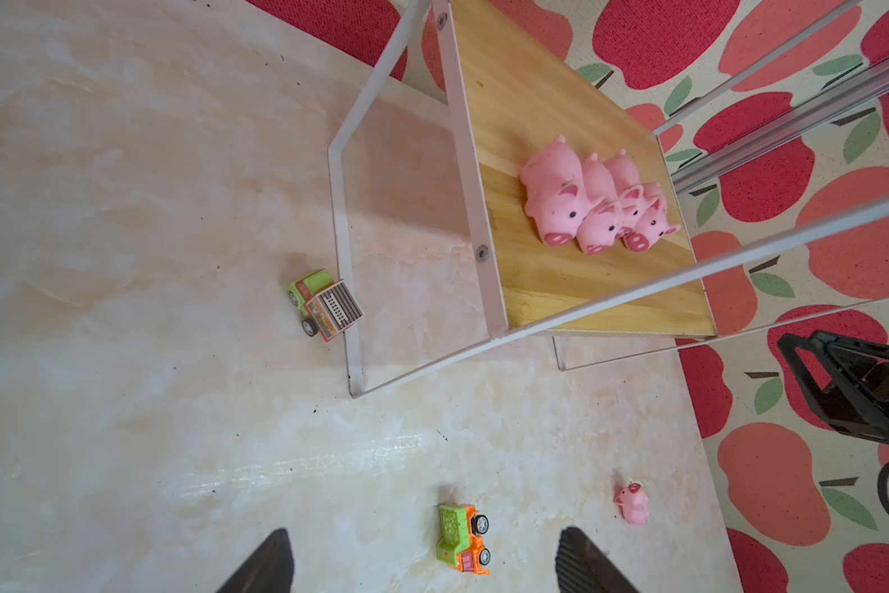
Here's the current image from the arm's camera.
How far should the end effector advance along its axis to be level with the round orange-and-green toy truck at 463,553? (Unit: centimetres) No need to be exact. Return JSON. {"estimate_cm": 12}
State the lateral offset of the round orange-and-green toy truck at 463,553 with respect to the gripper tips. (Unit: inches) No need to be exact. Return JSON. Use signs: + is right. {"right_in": 1}
